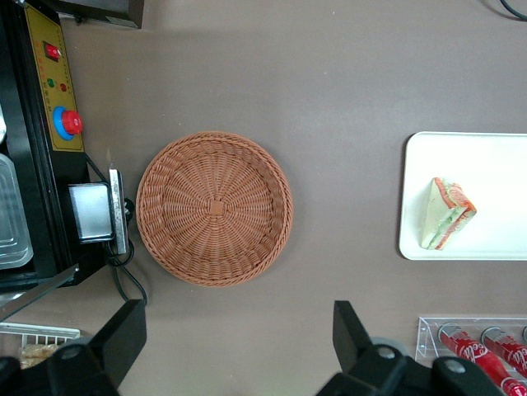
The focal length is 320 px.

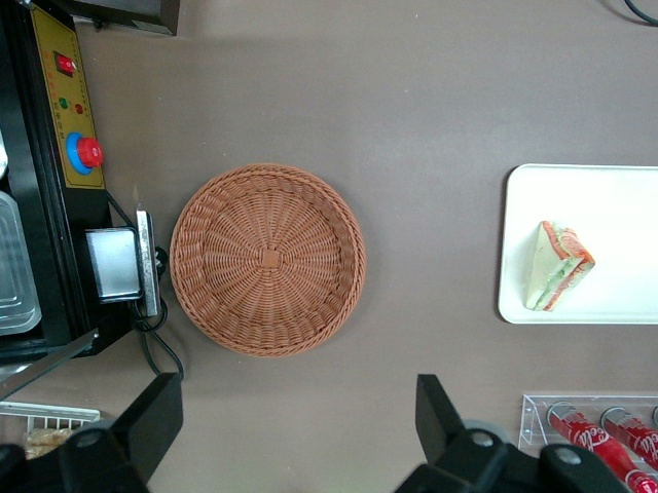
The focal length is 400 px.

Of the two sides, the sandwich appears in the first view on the right.
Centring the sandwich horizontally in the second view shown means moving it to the left.
